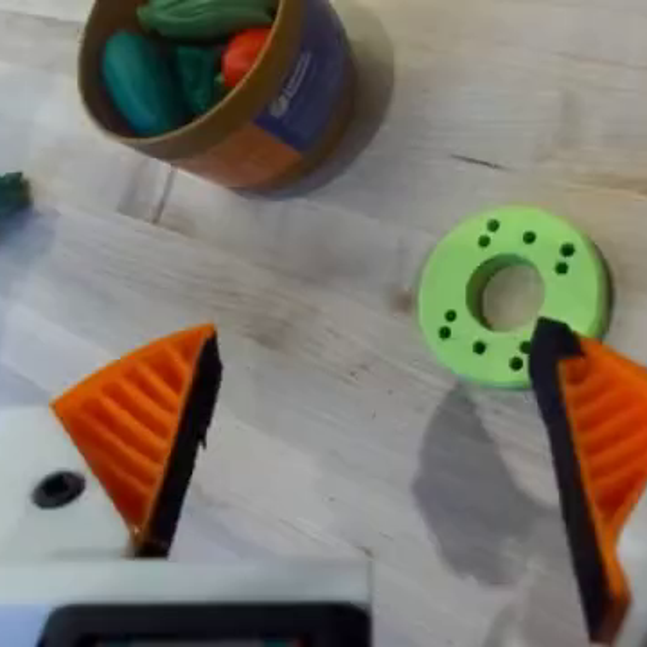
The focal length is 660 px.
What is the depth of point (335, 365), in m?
0.36
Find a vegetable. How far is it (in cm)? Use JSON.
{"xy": [141, 81], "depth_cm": 33.9}
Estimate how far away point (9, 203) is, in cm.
51.4
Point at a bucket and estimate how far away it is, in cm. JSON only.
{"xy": [268, 133], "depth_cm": 34.1}
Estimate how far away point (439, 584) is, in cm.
31.5
